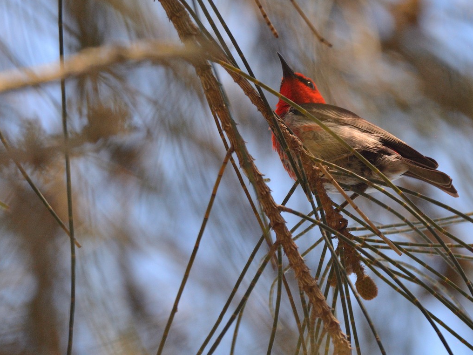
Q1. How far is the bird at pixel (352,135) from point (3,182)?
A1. I get 154 mm.

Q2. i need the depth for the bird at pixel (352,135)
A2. 328 mm, roughly.

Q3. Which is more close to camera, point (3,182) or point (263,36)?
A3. Point (3,182) is nearer.

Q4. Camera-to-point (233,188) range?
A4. It's 287 mm away.

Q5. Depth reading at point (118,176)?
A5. 265 mm, roughly.

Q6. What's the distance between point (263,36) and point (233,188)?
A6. I'd say 86 mm.

